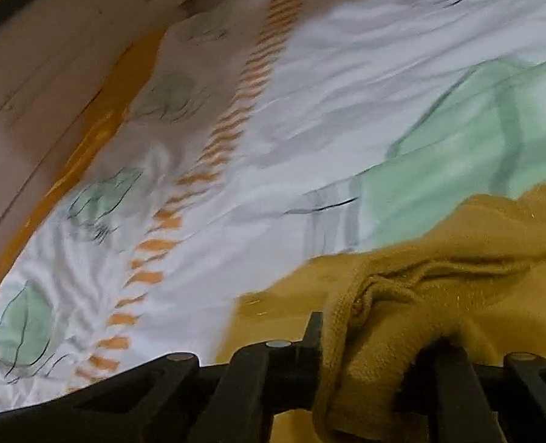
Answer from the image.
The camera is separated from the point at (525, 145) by 276 millimeters.
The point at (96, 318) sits 589 millimeters from the camera.
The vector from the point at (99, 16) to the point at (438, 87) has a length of 1077 millimeters.
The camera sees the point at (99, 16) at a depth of 1117 millimeters.
